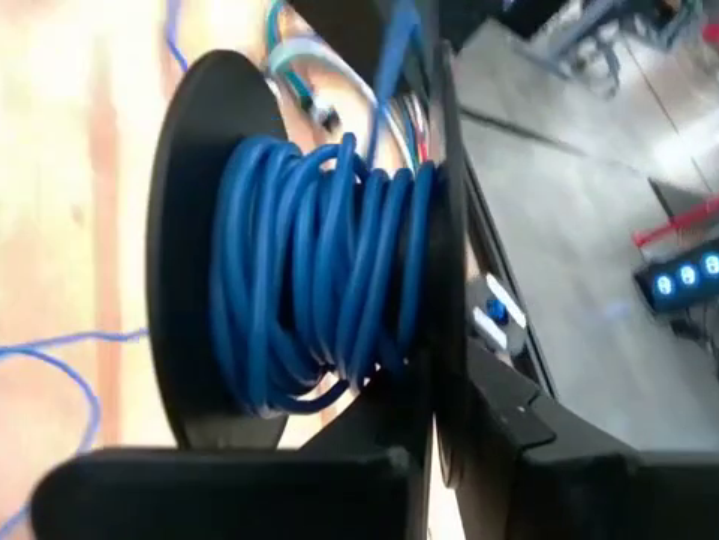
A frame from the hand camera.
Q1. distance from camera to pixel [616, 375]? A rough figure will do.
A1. 6ft

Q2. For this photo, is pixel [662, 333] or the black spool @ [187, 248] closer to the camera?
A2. The black spool @ [187, 248]

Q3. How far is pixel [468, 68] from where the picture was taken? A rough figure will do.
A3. 8ft

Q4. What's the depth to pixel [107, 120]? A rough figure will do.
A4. 1ft

